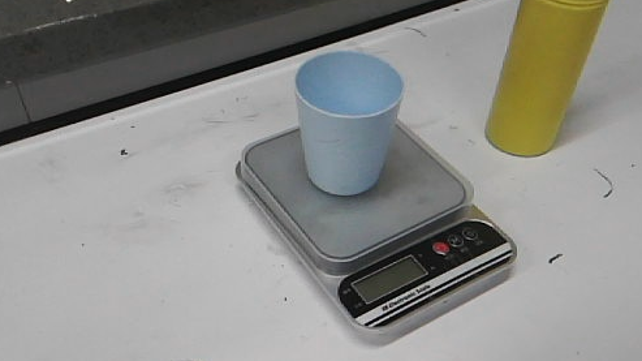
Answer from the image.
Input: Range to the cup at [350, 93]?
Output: About 18.4 inches from the camera.
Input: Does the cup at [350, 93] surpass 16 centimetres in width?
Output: nope
